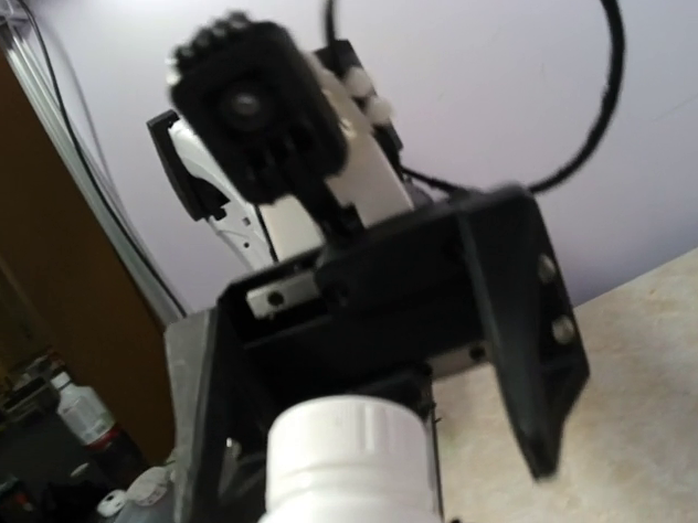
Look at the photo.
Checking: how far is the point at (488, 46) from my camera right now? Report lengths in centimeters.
68.1 centimeters
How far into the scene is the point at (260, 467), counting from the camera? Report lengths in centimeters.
17.6 centimeters
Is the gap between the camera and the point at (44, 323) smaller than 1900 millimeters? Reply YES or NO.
YES
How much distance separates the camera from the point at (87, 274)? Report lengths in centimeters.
134.0 centimeters
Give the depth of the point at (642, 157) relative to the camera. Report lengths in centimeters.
71.0 centimeters
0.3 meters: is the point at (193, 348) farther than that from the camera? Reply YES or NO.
NO
